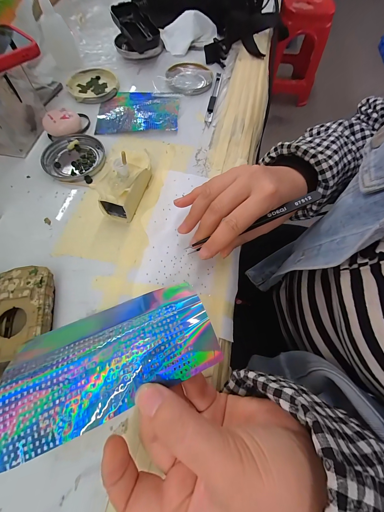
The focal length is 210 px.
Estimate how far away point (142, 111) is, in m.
0.33
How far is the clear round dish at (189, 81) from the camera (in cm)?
36.2
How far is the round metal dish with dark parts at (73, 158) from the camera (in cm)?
28.6
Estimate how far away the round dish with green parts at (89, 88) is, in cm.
35.2
